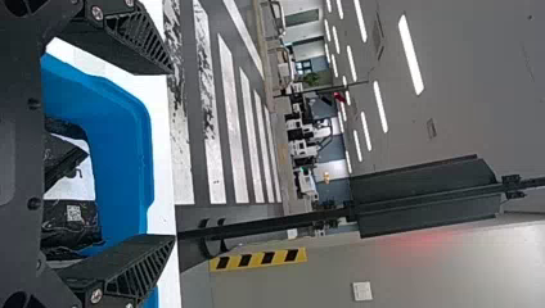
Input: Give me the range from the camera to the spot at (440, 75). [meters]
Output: 3.419 meters
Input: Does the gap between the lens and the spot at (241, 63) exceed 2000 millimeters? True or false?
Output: True
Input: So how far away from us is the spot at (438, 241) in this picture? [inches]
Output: 75.7 inches
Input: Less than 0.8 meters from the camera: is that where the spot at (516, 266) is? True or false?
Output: False
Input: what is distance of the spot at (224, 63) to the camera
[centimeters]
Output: 364.7 centimeters
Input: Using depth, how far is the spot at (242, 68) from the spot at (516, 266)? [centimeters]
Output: 409.6 centimeters
